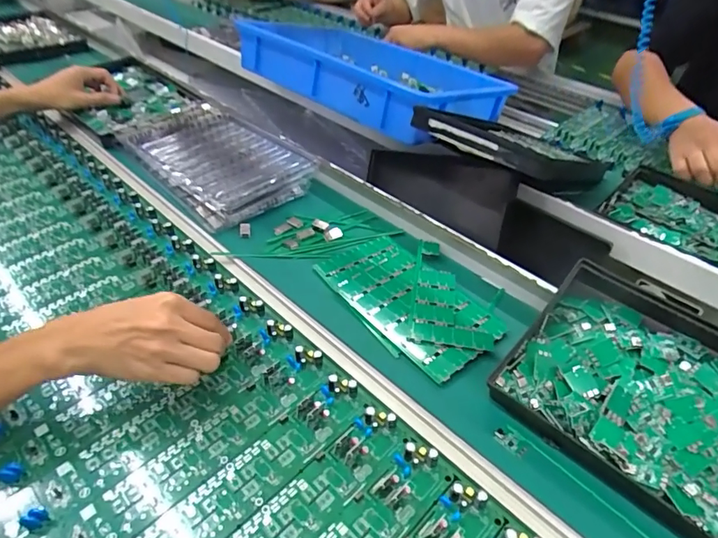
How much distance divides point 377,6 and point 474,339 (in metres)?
0.94

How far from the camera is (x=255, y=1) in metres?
1.58

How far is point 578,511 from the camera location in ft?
1.26

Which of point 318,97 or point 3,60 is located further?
point 3,60

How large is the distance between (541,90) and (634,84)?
0.763 ft

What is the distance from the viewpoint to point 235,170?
69.0 centimetres

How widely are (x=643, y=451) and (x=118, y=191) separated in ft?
2.27

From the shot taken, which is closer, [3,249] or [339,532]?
[339,532]

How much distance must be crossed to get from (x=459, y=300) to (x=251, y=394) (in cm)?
24.0

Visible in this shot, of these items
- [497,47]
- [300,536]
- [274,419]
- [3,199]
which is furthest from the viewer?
[497,47]

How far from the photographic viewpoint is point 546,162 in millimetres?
542

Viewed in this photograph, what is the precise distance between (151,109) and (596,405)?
2.730 ft

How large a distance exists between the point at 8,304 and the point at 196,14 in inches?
49.90

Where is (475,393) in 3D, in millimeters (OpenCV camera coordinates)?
(108, 115, 446)

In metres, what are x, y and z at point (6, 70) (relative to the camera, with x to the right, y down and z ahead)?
(-0.740, -0.416, 1.010)

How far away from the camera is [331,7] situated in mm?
1554

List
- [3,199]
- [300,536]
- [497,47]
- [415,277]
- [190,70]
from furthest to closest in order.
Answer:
[190,70]
[497,47]
[3,199]
[415,277]
[300,536]

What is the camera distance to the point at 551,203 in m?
0.64

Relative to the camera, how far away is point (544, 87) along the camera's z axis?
3.625 feet

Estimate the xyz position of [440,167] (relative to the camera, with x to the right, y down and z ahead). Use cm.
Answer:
(11.8, -14.6, 69.4)

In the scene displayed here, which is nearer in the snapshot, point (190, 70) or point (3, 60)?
point (3, 60)

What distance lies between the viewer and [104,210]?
632 mm

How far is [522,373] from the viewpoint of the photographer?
1.427 ft
